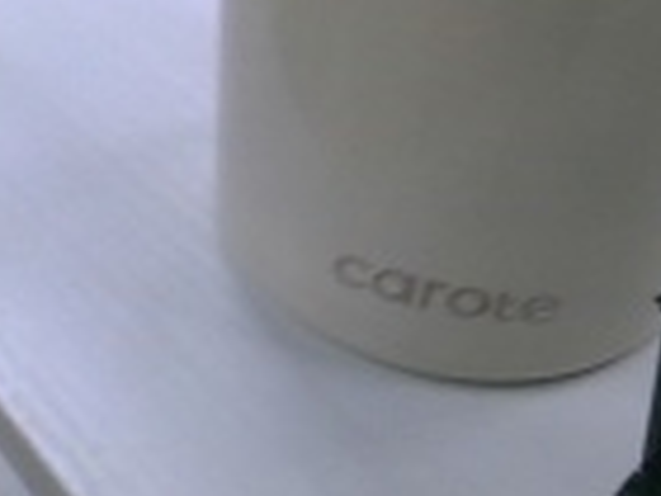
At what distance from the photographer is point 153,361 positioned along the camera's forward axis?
0.500ft

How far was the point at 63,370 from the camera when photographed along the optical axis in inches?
5.86

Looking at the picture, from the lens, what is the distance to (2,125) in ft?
0.626

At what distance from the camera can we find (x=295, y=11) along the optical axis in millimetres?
129

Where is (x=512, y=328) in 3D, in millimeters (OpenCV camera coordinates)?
(24, 11, 149)

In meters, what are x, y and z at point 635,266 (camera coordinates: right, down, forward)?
(0.039, 0.003, 0.147)

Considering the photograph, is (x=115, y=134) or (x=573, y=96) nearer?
(x=573, y=96)

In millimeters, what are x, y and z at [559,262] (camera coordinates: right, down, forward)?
(28, 2, 141)

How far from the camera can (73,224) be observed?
6.78 inches

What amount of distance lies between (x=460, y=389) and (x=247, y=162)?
45mm

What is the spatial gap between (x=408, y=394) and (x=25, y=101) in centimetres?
9.6

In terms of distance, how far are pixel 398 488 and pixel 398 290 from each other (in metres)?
0.027

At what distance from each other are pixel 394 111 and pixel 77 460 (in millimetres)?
63

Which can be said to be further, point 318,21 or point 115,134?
point 115,134

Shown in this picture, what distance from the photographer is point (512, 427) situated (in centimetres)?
15.4

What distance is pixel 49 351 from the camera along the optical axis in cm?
15.1

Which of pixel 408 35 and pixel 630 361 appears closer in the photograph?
pixel 408 35

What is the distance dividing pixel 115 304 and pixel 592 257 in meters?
0.070

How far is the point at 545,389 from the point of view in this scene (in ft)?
0.524

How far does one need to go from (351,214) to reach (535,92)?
0.030m

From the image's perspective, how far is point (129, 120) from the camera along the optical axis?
19.6cm
